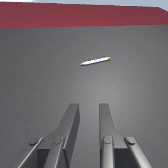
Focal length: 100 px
**Question:** If the end effector travels 470 millimeters straight along where it's pointed, does it stop short of the pencil at x=96, y=60?
**Answer:** No.

